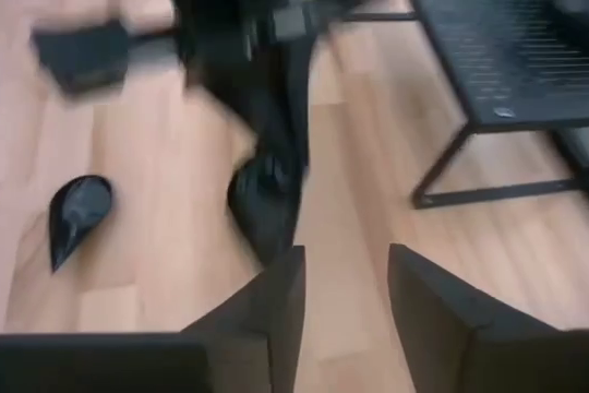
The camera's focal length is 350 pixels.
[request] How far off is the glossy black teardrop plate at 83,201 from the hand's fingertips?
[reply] 0.292 m
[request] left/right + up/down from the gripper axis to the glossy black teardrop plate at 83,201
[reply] 0.215 m left; 0.054 m down
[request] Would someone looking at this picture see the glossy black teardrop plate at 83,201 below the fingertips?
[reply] no
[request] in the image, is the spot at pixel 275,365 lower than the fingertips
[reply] yes
